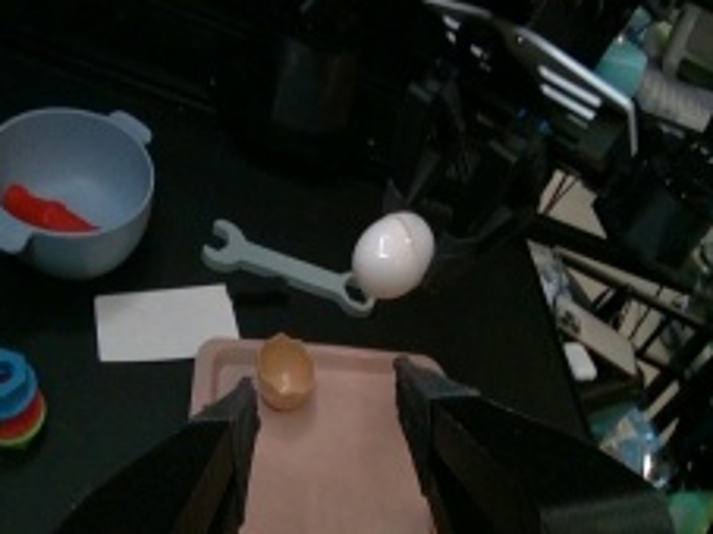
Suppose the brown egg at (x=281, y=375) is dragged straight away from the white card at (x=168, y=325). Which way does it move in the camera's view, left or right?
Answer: right
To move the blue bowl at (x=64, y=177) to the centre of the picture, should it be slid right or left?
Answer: right
